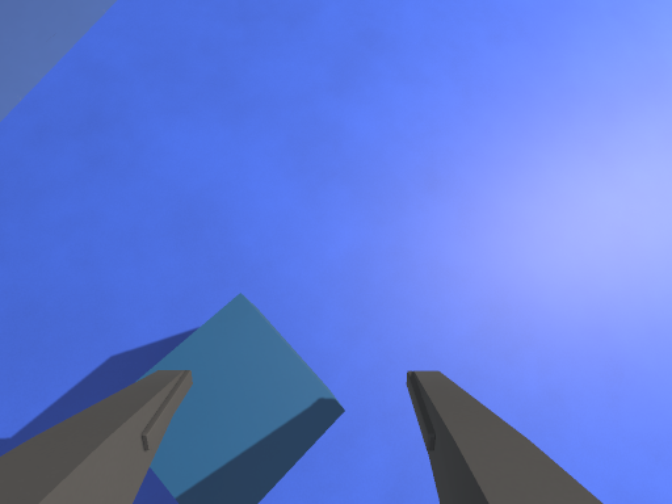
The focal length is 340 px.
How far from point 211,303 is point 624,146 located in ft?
0.884

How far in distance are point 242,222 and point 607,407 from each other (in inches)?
8.33

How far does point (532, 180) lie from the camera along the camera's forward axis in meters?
0.207

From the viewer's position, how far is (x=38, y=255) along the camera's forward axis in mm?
165

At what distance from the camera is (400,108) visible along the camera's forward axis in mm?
210

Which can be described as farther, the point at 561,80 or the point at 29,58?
the point at 29,58

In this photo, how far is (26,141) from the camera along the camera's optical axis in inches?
7.02

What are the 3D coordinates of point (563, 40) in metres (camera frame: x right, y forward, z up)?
(0.159, 0.240, 0.148)

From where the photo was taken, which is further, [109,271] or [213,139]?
[213,139]

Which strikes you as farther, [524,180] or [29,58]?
[29,58]

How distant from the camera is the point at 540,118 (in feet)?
0.722

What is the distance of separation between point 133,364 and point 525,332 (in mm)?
195

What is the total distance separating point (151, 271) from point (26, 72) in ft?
3.623

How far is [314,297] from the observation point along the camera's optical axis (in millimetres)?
174

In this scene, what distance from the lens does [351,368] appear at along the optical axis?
16.8 centimetres

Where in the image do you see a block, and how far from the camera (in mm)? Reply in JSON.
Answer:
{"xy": [239, 410], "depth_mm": 110}

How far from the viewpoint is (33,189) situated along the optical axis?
17.2 cm

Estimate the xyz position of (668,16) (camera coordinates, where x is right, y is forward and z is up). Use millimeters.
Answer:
(250, 259, 177)
